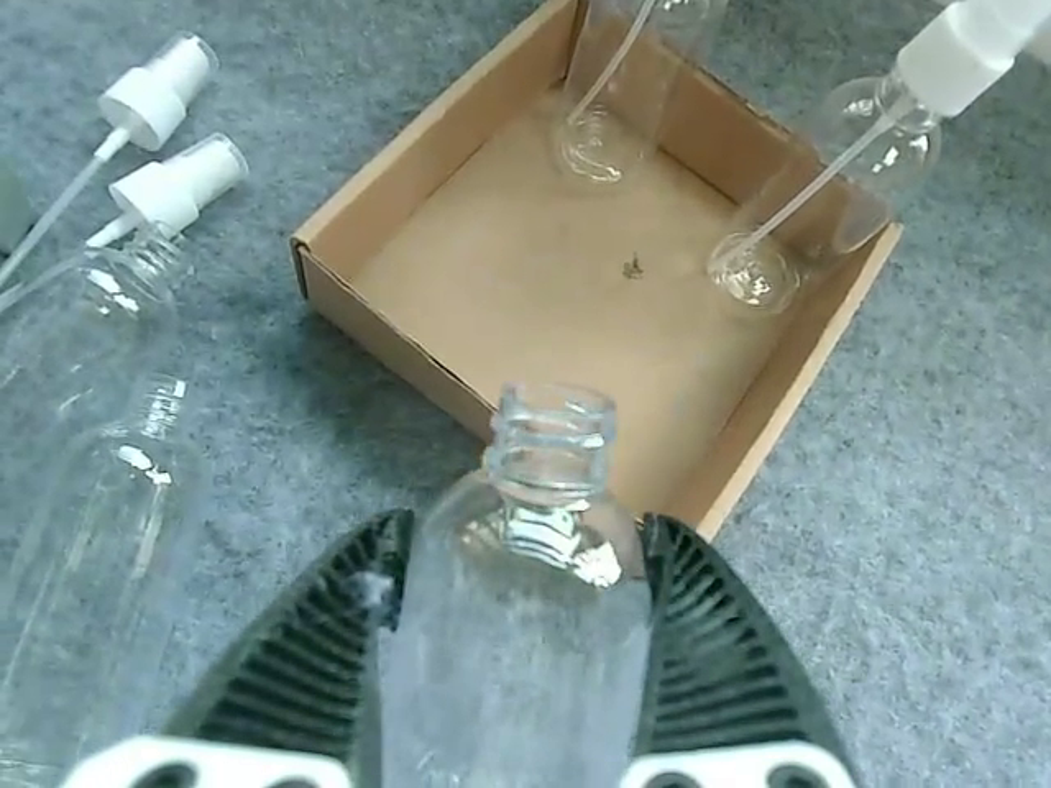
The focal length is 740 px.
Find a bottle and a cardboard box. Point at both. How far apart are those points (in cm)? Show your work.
Bottle: at (89, 586), depth ≈ 21.6 cm
Cardboard box: at (457, 255), depth ≈ 27.2 cm
Difference across the image ≈ 14.7 cm
Depth difference = 27.2 - 21.6 = 5.6 cm
Distance = √(difference across the image² + depth difference²) = √(14.7² + 5.6²) = 15.7 cm
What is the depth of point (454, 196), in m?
0.279
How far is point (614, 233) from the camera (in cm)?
28.9
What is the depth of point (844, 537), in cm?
26.8
